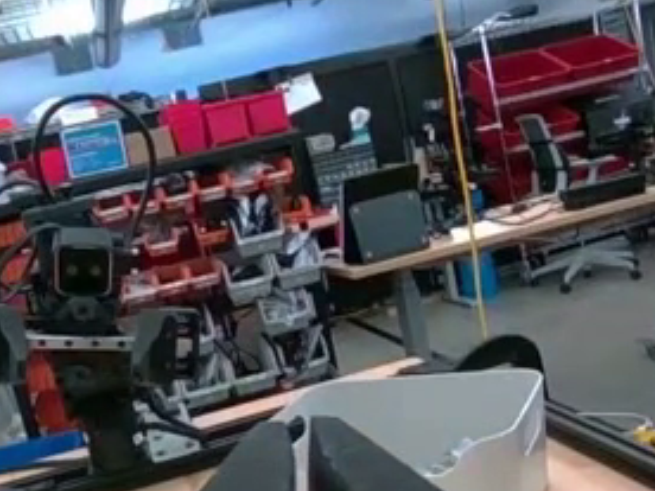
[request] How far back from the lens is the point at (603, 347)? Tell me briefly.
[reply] Around 3.60 m.
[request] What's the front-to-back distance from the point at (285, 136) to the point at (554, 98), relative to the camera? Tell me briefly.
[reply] Close to 2.77 m.
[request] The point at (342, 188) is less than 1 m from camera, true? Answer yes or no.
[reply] no
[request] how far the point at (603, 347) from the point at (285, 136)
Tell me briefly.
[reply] Roughly 1.95 m.
